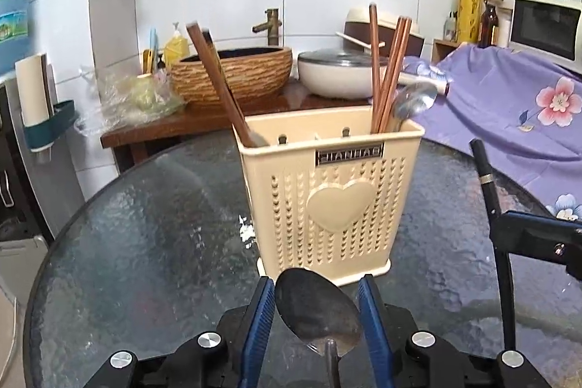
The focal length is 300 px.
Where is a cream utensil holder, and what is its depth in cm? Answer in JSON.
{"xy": [336, 201], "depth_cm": 23.3}
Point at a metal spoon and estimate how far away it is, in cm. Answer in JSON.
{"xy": [413, 102], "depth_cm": 24.7}
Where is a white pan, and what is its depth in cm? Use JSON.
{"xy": [344, 73], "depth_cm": 77.8}
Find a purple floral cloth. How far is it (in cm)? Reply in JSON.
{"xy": [561, 130], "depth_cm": 62.2}
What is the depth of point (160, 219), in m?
0.38
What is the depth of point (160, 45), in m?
0.96
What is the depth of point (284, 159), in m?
0.20
